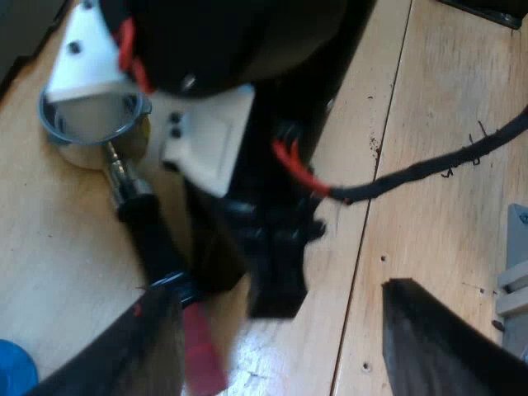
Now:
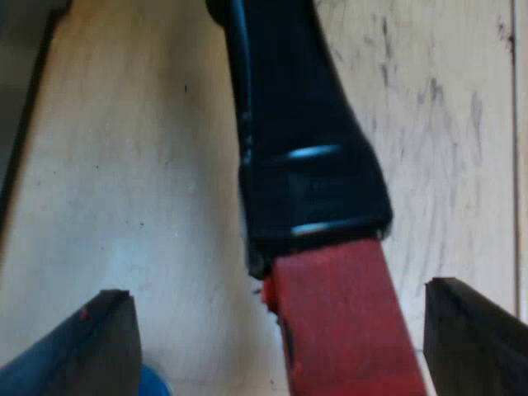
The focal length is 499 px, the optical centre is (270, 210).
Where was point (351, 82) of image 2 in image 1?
hidden
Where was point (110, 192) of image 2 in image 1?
[31, 206]
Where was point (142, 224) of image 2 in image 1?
[51, 236]
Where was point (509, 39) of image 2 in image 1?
[375, 151]
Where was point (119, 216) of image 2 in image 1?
[34, 226]
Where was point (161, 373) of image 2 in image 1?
[36, 359]
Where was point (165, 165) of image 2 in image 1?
[83, 193]
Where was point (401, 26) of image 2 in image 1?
hidden
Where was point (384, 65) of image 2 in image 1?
hidden
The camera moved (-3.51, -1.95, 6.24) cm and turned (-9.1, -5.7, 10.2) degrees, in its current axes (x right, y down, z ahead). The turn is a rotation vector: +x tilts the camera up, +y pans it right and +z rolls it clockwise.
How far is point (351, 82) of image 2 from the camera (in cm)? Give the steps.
In image 1: hidden, so can't triangulate
Depth ≈ 27.0 cm
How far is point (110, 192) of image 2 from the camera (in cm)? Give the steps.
In image 1: (31, 206)
Lens distortion: small
Without the rotation = (31, 206) rotated by (9.1, 5.7, -10.2) degrees = (84, 165)
Parallax in y = 165 - 192 = -27 px
Pixels from centre = 165 - 210 = -45 px
Depth = (focal length * move down - pixels from centre * move ahead) / parallax = (499 * (-1.95) - (-45) * 6.24) / (-27) = (-973.05 - (-280.8)) / (-27) = -692.25 / (-27) = 25.6 cm
